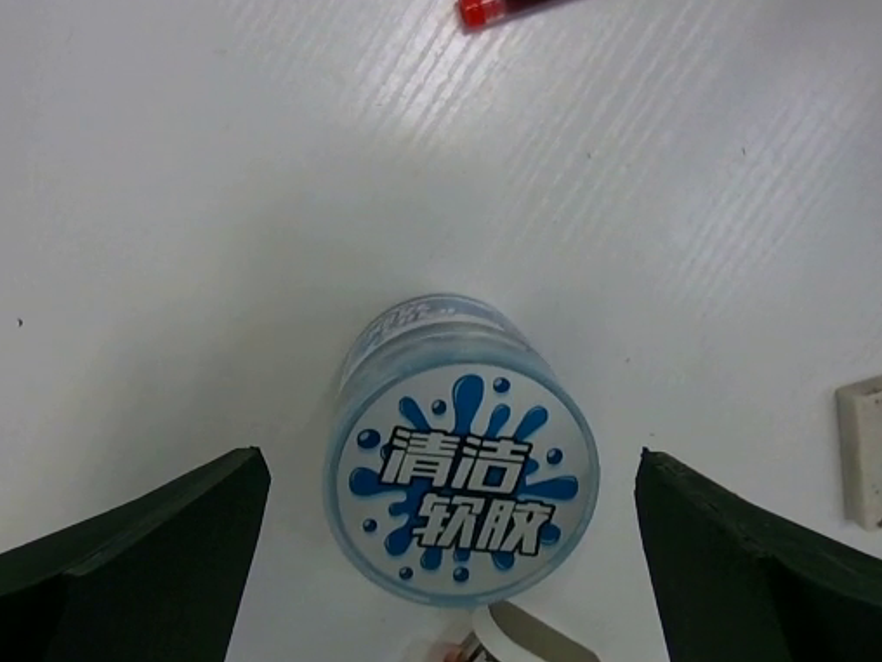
Euclidean distance to the beige eraser from fingertips: 165 mm
Euclidean distance to the red pen from fingertips: 126 mm
